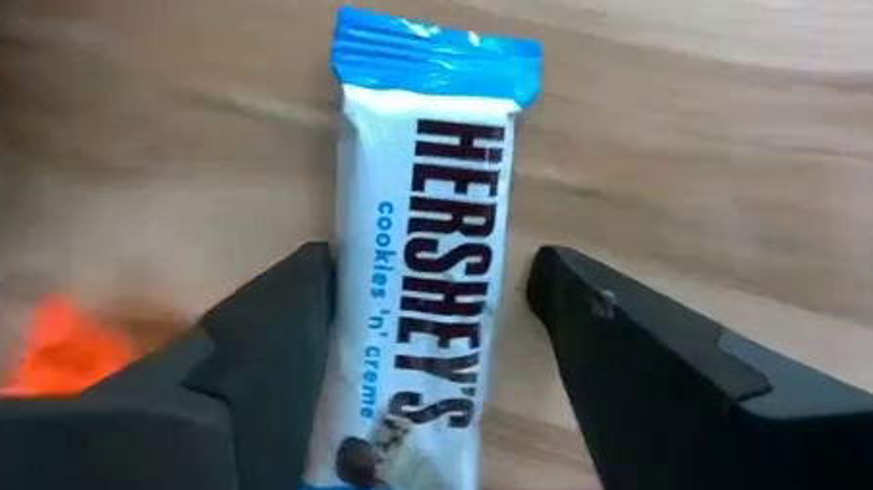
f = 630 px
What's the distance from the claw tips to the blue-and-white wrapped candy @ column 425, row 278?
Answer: Roughly 0.018 m.
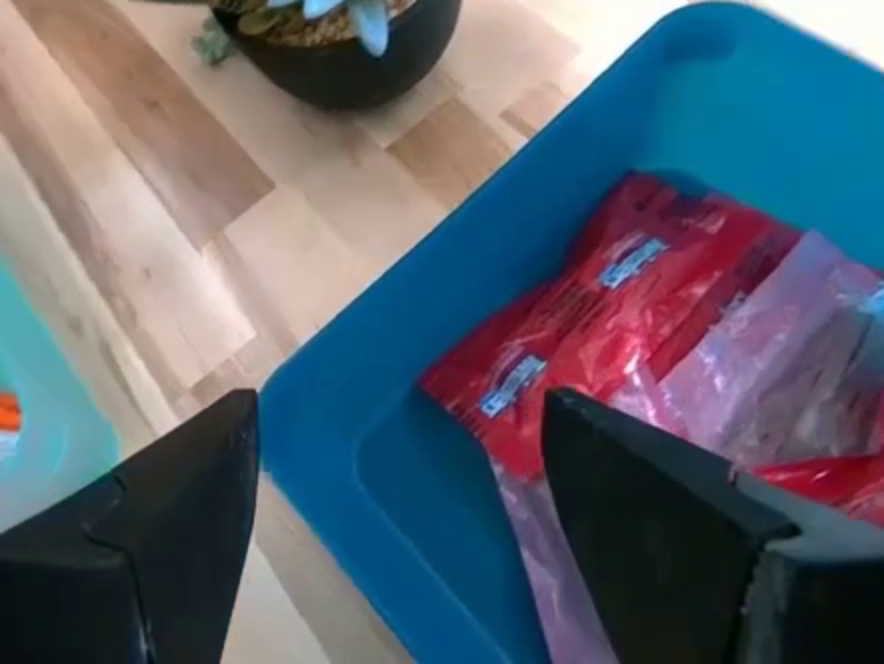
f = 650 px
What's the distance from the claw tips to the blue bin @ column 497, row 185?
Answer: Roughly 0.094 m.
